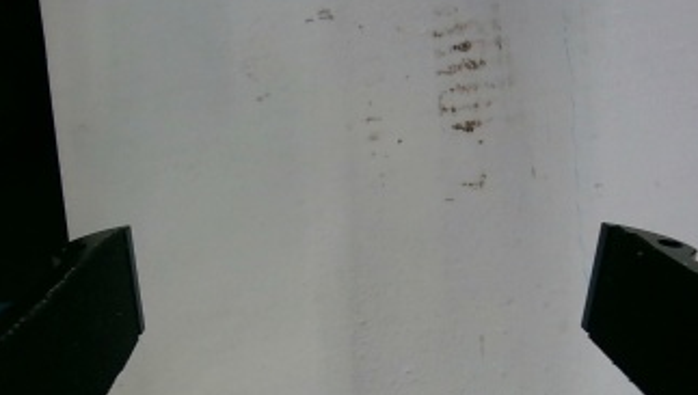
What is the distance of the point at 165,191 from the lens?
0.880 feet

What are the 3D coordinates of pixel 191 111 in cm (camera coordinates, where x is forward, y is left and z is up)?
(26.8, 9.2, 5.1)

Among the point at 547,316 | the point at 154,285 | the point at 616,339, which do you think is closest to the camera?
the point at 616,339

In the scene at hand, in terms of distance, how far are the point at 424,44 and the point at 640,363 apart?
225 mm

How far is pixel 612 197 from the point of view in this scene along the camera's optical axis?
11.42 inches

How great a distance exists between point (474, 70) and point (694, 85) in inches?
5.09

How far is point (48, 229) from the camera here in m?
0.336

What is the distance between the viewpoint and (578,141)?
0.943 feet

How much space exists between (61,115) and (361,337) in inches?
8.71

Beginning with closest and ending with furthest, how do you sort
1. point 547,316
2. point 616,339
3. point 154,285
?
point 616,339, point 154,285, point 547,316

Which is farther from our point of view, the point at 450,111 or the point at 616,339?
the point at 450,111

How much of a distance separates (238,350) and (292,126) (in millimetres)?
138

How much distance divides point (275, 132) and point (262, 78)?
32 mm

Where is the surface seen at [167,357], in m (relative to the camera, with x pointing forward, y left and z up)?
(0.270, 0.109, -0.096)

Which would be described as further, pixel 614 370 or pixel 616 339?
pixel 614 370

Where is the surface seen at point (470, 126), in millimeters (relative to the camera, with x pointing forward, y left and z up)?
(282, -70, 41)

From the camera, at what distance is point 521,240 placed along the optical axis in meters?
0.286

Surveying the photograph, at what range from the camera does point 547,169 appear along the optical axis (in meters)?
0.286

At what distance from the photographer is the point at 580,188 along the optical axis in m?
0.288

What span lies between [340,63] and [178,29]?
9.6 centimetres

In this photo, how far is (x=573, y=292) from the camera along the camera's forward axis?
290 millimetres

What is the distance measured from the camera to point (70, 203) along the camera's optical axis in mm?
264
